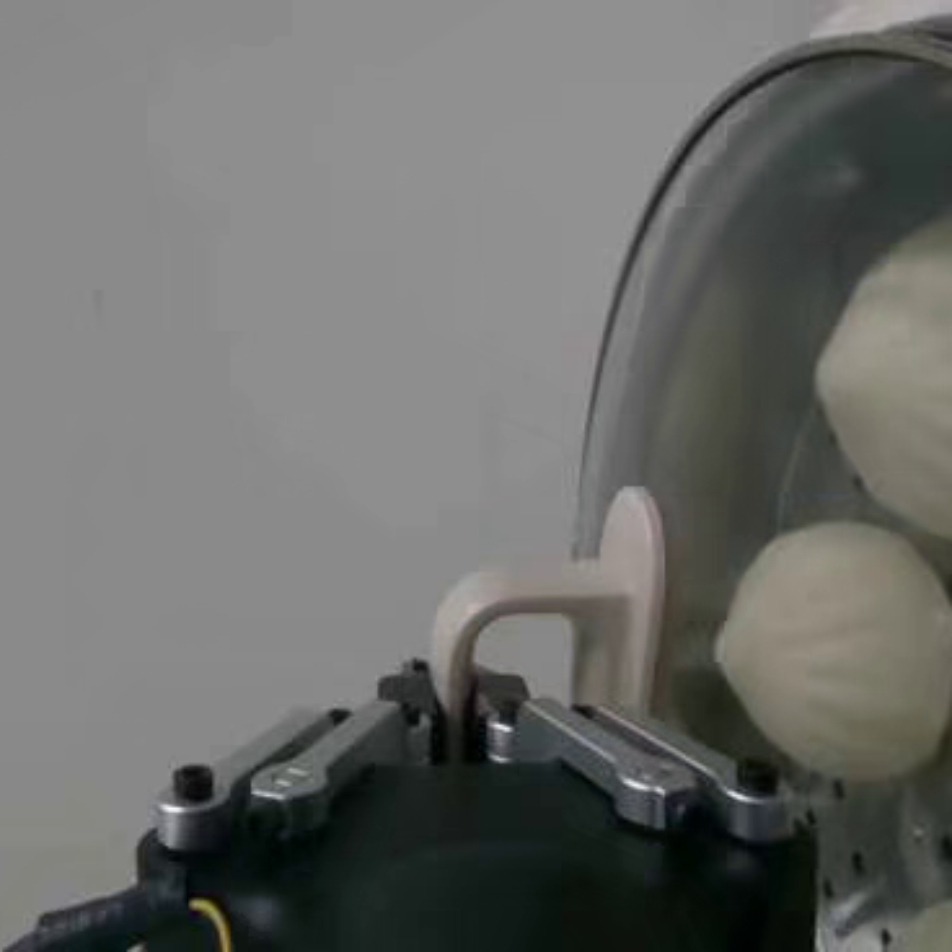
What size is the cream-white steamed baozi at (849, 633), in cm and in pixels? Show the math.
Real size ≈ 7.1 cm
Endpoints: (800, 761), (889, 534)
Apparent size = √((889 − 800)² + (761 − 534)²) = 244 px
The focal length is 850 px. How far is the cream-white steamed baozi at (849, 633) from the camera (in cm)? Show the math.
Depth = focal length × real size / apparent size = 850 × 7.1 / 244 = 24.7 cm
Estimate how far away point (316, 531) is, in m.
0.475
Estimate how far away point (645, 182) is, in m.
0.458
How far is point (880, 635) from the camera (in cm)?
23.1
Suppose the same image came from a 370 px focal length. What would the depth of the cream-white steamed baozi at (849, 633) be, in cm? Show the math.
Depth = focal length × real size / apparent size = 370 × 7.1 / 244 = 10.8 cm
